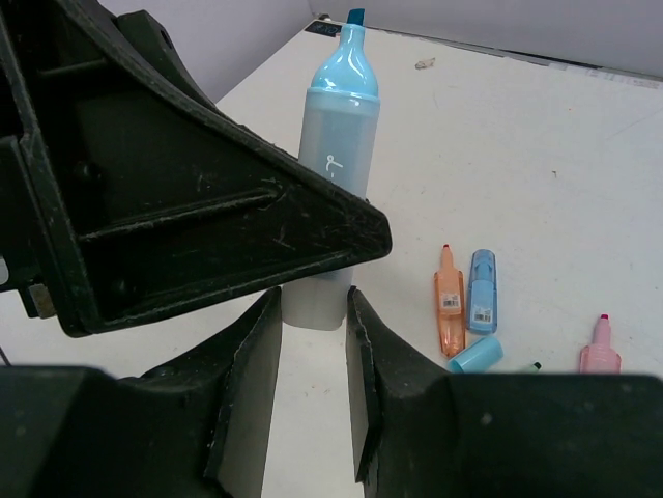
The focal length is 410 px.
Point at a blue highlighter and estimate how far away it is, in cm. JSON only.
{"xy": [482, 289], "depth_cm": 36.7}
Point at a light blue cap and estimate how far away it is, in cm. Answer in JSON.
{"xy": [484, 353], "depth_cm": 33.2}
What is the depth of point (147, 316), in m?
0.102
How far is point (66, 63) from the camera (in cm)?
9.9
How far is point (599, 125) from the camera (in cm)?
45.5
